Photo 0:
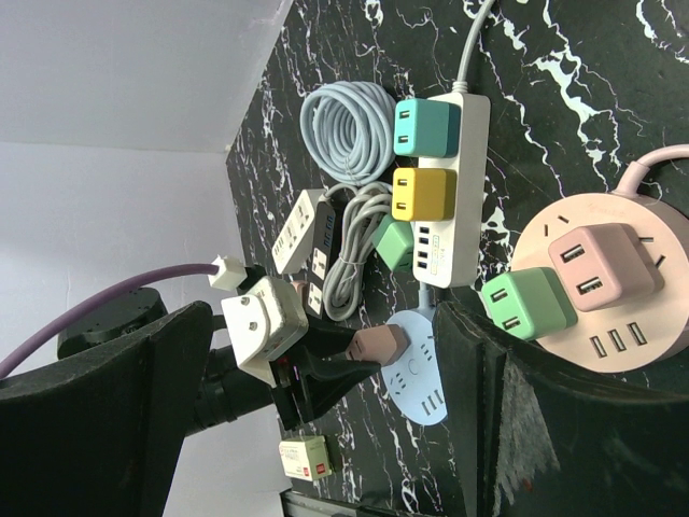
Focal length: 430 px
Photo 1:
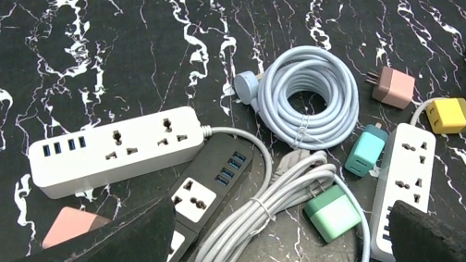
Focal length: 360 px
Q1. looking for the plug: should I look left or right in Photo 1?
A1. Right

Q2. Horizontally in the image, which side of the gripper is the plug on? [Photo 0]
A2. Right

